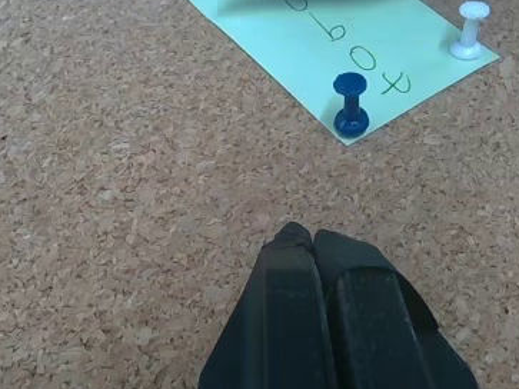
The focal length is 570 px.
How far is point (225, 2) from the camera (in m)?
0.155
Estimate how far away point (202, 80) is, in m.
0.137
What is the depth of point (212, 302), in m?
0.103
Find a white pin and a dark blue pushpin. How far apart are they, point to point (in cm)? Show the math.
White pin: at (472, 29), depth ≈ 13.6 cm
Dark blue pushpin: at (349, 105), depth ≈ 12.1 cm
Difference in the image plane ≈ 3.9 cm
Depth difference = 13.6 - 12.1 = 1.5 cm
Straight-line distance = sqrt(difference in the image plane^2 + depth difference^2) = sqrt(3.9^2 + 1.5^2) = 4.2 cm
